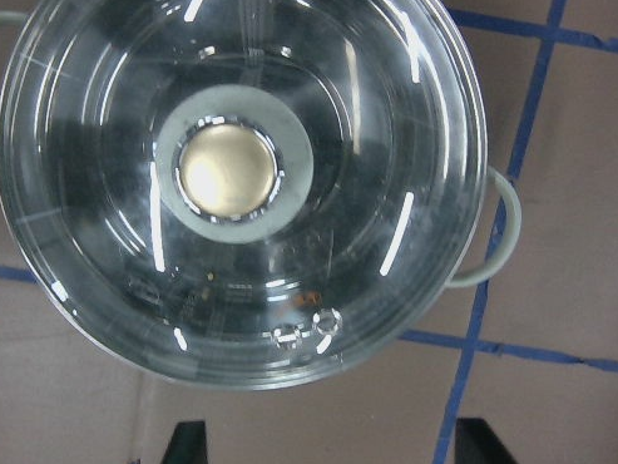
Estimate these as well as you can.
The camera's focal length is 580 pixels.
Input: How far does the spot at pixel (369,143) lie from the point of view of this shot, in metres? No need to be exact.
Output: 0.31m
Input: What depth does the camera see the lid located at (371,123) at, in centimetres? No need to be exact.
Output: 31cm
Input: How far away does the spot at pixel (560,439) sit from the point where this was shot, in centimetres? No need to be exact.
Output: 47cm
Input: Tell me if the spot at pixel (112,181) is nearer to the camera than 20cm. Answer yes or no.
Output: no
